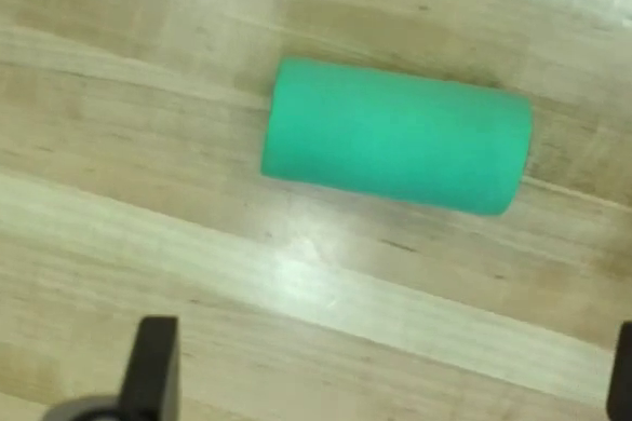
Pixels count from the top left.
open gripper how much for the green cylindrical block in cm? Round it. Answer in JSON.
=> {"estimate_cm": 4}
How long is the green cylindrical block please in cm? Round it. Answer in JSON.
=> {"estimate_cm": 7}
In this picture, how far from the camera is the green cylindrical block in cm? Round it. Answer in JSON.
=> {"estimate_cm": 22}
